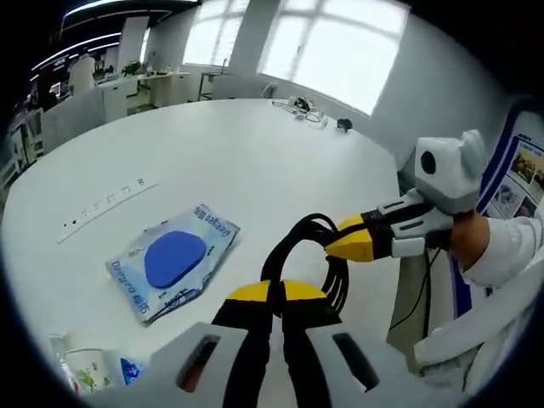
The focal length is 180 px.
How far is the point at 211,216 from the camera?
0.297 m

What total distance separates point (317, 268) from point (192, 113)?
2.685ft

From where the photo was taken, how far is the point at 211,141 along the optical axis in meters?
0.539

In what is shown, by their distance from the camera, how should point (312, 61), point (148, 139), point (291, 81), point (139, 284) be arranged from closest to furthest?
point (139, 284) < point (148, 139) < point (312, 61) < point (291, 81)

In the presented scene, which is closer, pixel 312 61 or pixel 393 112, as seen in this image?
pixel 393 112

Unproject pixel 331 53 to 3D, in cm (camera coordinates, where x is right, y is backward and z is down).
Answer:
(67.1, -155.0, -180.8)

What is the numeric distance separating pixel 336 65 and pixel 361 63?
0.322m

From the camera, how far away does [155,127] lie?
20.71 inches

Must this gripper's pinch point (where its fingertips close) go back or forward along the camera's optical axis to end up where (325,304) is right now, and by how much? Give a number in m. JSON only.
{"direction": "back", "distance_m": 0.051}

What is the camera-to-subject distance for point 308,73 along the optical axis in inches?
72.51

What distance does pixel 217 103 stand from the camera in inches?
36.36

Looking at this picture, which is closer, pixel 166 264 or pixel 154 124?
pixel 166 264

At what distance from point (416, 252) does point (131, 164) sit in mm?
580

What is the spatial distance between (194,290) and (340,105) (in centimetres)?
222.4

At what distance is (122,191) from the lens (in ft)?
0.945

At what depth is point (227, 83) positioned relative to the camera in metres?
1.153

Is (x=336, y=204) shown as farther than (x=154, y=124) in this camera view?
No

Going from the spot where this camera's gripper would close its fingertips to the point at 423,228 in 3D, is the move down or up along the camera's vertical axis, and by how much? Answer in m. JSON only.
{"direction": "up", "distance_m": 0.028}

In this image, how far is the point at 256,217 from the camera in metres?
0.358

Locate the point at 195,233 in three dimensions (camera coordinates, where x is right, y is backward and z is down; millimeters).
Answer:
(-134, -273, 51)

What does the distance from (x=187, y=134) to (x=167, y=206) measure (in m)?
0.344

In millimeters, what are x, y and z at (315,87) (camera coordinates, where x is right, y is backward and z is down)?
(493, -1899, -1459)

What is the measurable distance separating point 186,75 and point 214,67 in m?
0.554

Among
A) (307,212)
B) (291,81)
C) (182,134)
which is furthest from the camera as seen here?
(291,81)

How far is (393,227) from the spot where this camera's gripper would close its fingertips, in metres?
0.114

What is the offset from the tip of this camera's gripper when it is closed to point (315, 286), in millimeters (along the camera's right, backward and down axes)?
(69, -154, 92)

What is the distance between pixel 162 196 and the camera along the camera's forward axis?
32.0 centimetres
